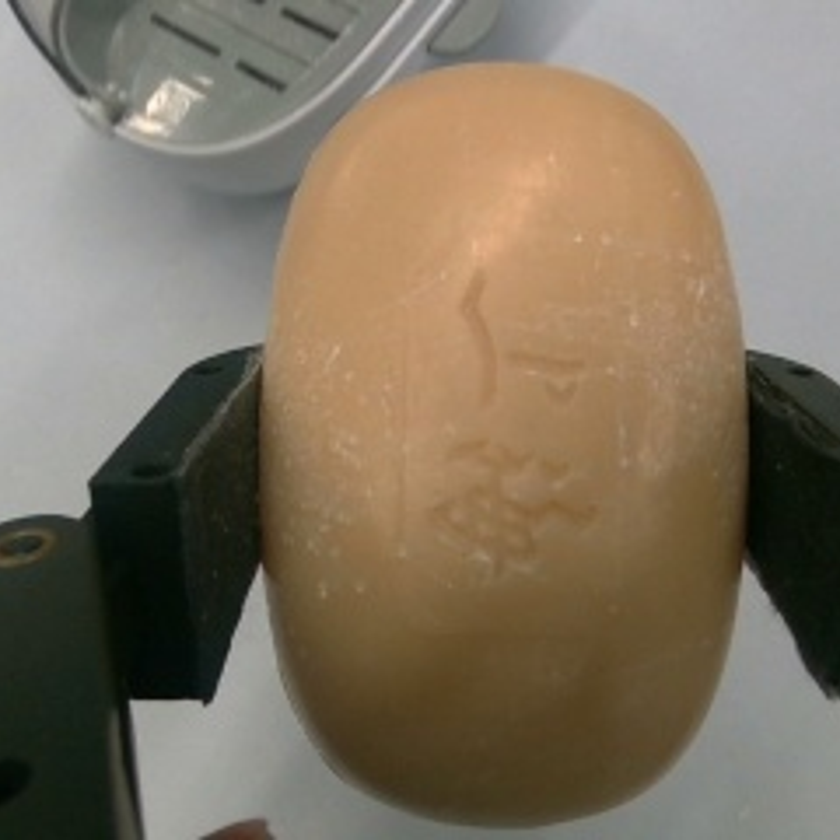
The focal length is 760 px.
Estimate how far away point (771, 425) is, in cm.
9.1
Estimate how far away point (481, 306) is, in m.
0.080
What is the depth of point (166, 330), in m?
0.201
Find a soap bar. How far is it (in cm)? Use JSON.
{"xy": [505, 386], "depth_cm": 7.9}
